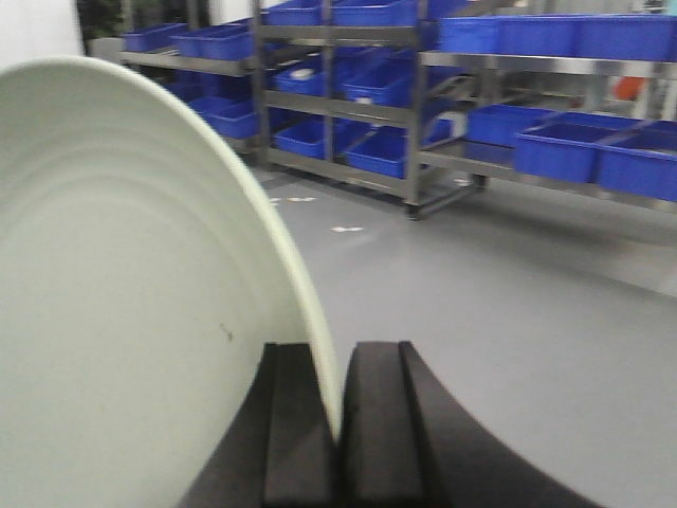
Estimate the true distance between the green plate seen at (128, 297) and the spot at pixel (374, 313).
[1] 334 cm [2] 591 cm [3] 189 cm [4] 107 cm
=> 3
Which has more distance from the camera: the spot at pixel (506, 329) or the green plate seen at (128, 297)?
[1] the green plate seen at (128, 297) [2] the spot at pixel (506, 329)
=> 2
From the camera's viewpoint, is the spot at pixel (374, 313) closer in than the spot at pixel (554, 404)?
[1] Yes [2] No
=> 2
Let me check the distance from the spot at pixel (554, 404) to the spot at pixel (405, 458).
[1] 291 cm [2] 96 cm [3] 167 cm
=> 3
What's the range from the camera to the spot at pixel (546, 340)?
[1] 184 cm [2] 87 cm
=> 1
